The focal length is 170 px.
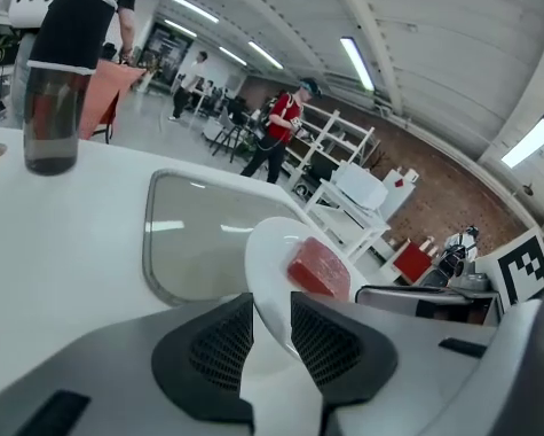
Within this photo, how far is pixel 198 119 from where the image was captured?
4034 millimetres

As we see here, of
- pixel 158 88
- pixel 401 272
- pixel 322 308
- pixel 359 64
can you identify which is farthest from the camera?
pixel 158 88

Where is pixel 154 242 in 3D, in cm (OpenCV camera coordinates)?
(-13.3, 2.9, 17.4)

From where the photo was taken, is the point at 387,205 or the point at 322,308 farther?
the point at 387,205

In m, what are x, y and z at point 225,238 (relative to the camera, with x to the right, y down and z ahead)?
(-0.070, 0.030, 0.252)

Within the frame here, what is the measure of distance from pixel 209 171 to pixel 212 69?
19.132 feet

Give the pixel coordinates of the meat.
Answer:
(318,269)

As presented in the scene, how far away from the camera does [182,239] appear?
0.205 m

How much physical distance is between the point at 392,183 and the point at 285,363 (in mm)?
3388

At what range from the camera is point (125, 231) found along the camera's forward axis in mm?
162

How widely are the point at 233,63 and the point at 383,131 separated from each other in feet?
15.618

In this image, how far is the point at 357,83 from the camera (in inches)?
113.34

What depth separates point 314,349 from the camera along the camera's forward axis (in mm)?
77

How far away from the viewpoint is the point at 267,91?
4.728m

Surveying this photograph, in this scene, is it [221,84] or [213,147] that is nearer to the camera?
[213,147]

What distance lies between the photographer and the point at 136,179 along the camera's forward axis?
229 millimetres

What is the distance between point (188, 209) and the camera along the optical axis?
0.251 meters

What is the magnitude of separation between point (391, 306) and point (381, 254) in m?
3.728
